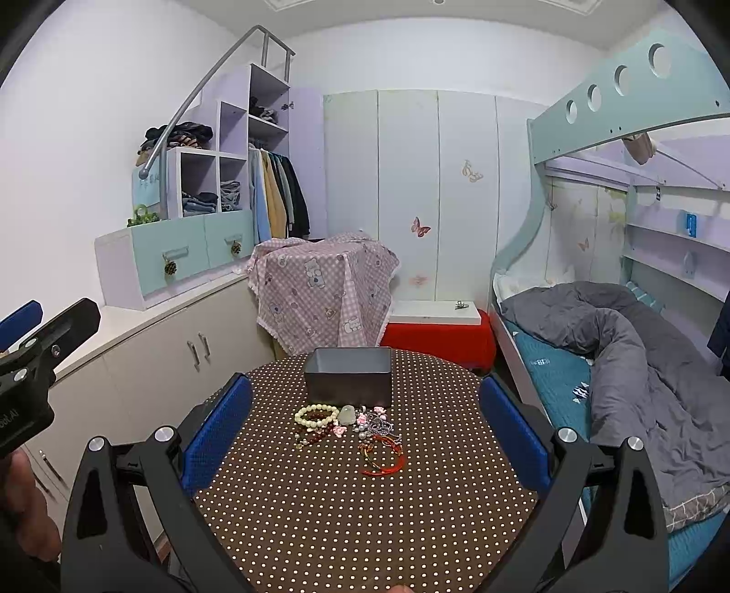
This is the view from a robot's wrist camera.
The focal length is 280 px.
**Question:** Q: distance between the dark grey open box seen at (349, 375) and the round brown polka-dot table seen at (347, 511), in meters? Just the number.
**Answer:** 0.213

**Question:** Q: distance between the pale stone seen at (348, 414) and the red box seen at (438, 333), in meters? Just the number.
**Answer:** 1.251

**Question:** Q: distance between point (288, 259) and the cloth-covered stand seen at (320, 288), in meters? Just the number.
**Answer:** 0.194

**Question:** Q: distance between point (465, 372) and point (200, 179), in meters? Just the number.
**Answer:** 1.319

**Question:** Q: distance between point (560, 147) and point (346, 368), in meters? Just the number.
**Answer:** 1.475

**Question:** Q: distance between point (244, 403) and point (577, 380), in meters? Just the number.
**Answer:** 1.173

